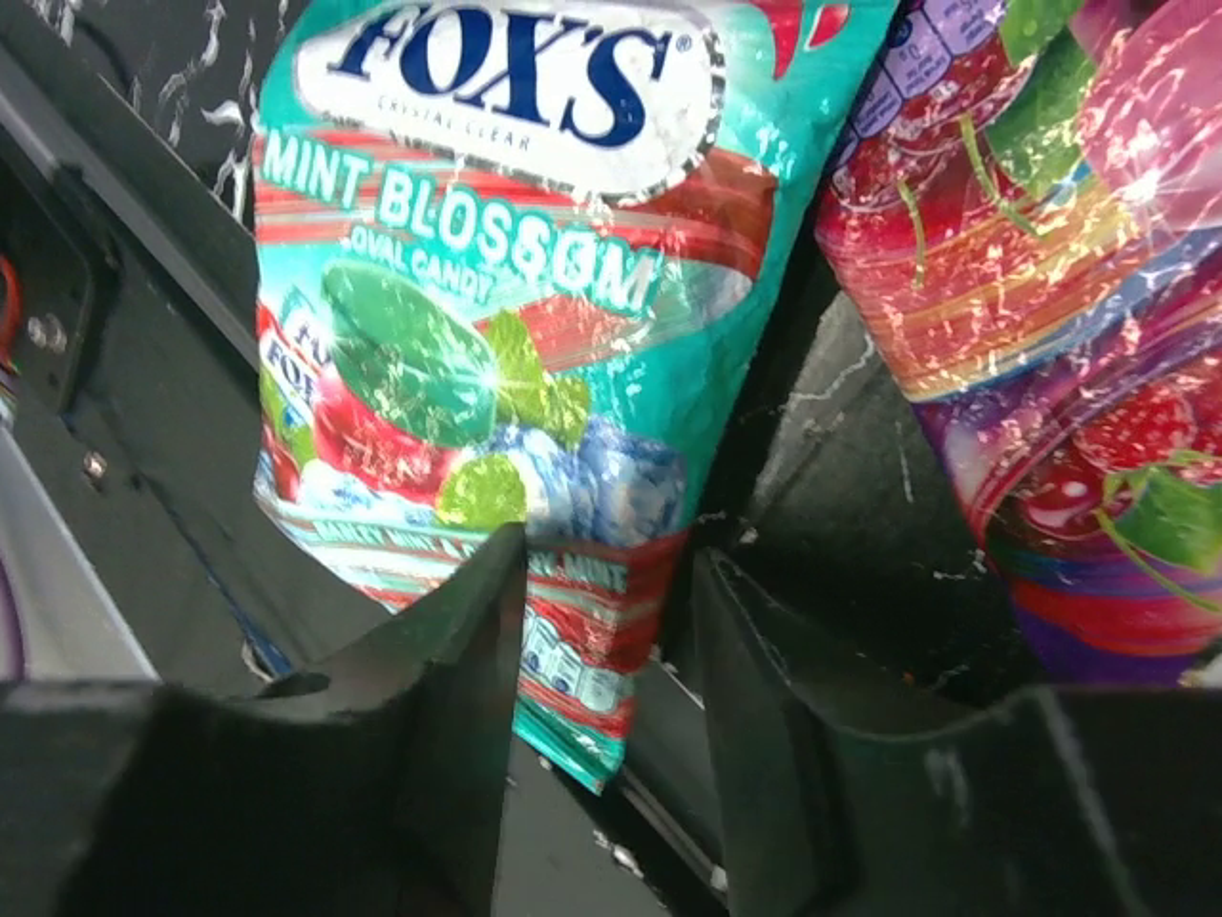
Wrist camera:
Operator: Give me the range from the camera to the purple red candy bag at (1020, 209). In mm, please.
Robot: 103
